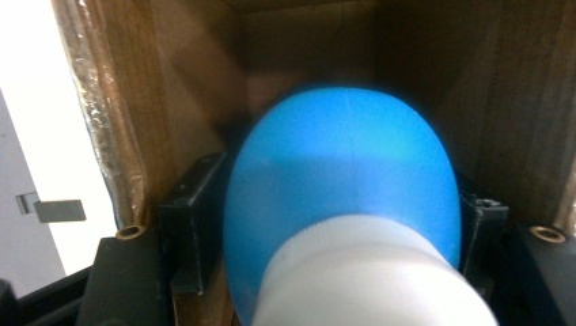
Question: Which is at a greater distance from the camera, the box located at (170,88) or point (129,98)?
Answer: box located at (170,88)

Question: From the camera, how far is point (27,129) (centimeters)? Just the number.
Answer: 25.4

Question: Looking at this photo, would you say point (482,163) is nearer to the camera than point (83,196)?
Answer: Yes.

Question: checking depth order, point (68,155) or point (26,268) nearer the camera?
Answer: point (68,155)

